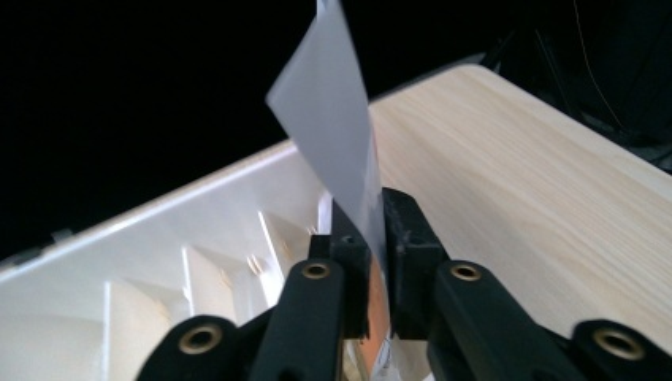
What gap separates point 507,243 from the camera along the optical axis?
0.25m

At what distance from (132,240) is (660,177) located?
374mm

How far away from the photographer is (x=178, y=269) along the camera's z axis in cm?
23.9

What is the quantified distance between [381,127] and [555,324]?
0.745 feet

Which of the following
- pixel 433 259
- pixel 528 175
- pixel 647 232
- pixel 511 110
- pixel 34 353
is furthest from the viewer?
pixel 511 110

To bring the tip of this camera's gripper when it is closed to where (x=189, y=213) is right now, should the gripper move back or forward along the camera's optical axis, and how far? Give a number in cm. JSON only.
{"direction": "forward", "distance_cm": 10.0}

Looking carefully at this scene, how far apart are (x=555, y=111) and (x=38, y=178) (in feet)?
3.05

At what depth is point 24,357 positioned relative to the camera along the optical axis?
20.2 cm

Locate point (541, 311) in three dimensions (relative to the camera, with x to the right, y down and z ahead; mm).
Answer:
(129, 76, 214)

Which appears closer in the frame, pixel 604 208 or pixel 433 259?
pixel 433 259

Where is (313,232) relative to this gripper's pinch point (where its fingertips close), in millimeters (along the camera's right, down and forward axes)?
(-26, 26, 155)

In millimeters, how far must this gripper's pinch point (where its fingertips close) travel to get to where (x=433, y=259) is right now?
39

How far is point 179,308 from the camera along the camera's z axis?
254mm

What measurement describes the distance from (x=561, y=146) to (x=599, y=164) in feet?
0.10

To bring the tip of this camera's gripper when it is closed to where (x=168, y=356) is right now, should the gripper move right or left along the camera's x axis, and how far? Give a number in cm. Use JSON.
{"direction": "left", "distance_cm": 3.4}

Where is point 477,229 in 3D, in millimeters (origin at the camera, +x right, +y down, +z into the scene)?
(108, 30, 260)

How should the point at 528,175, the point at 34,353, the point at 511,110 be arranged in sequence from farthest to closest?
the point at 511,110 > the point at 528,175 > the point at 34,353

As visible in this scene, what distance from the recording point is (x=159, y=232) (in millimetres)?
213

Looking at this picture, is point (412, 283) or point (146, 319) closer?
point (412, 283)

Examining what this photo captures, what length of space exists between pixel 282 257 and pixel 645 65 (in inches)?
45.99

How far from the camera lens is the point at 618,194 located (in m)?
0.26

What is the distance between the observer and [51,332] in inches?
8.60

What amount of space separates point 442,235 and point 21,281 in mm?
270

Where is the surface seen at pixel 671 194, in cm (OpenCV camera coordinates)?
(24.2, 0.3, 24.7)

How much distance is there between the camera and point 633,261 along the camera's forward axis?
222 mm

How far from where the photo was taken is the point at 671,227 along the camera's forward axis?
23.2cm

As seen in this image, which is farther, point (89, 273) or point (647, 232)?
point (647, 232)
